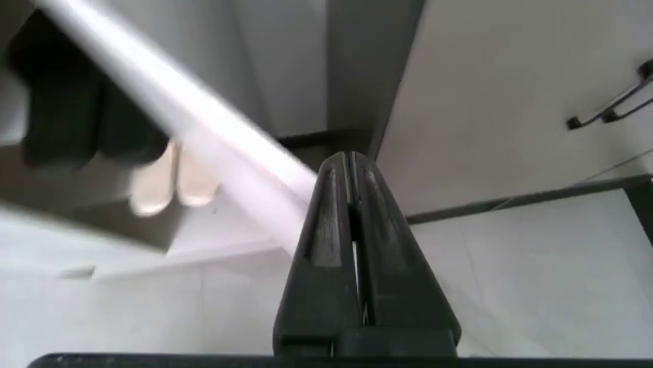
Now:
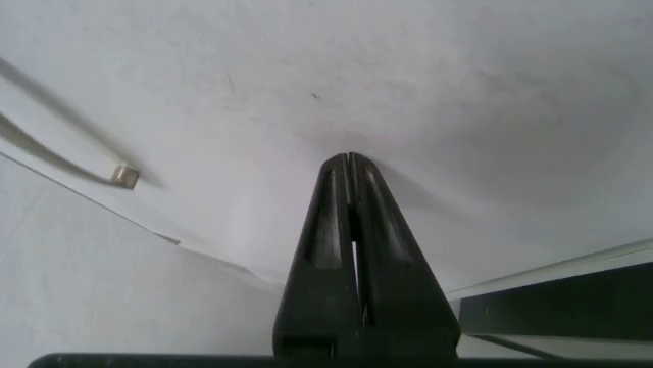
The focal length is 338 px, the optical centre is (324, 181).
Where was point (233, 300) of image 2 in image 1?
[157, 301]
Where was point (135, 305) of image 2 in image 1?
[69, 347]
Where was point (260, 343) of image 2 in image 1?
[194, 324]
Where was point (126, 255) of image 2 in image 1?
[42, 310]
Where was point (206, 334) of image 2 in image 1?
[145, 339]
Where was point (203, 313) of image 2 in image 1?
[135, 324]
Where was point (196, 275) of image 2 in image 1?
[116, 297]
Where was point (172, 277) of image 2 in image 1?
[95, 308]
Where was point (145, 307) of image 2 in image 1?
[80, 344]
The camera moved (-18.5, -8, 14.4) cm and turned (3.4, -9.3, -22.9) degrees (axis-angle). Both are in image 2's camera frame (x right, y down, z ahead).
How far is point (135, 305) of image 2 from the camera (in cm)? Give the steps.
Same point in image 1: (69, 347)
Lens distortion: small
With the camera's turn undone = (69, 347) rotated by (-3.4, 9.3, 22.9) degrees = (99, 259)
Shift in y = 259 - 305 = -46 px
Pixels from centre = 259 - 181 = 78 px
Depth = (focal length * move down - pixels from centre * move ahead) / shift = (338 * (-8) - 78 * 14.4) / (-46) = (-2704 - 1123.2) / (-46) = -3827.2 / (-46) = 83.2 cm
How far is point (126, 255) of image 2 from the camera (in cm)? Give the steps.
Same point in image 1: (42, 310)
Lens distortion: small
With the camera's turn undone = (42, 310) rotated by (-3.4, 9.3, 22.9) degrees = (93, 218)
Shift in y = 218 - 255 = -37 px
Pixels from centre = 218 - 181 = 37 px
Depth = (focal length * move down - pixels from centre * move ahead) / shift = (338 * (-8) - 37 * 14.4) / (-37) = (-2704 - 532.8) / (-37) = -3236.8 / (-37) = 87.5 cm
